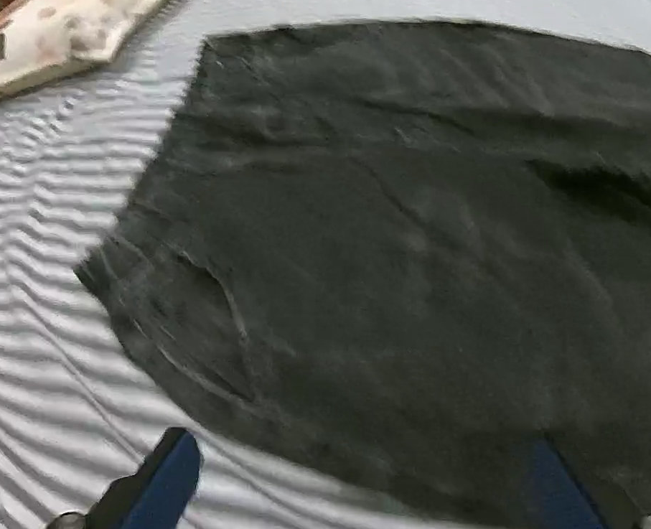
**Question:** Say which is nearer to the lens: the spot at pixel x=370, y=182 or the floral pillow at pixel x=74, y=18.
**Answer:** The spot at pixel x=370, y=182.

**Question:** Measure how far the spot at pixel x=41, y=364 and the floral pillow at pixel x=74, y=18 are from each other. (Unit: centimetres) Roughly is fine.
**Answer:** 41 cm.

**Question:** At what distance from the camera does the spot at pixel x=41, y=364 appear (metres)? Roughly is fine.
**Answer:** 0.21 m.

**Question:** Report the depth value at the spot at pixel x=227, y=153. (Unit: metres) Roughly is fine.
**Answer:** 0.28 m.

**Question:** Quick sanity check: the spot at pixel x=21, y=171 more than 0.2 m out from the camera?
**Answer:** Yes.

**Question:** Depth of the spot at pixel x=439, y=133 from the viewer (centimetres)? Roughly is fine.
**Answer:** 28 cm.

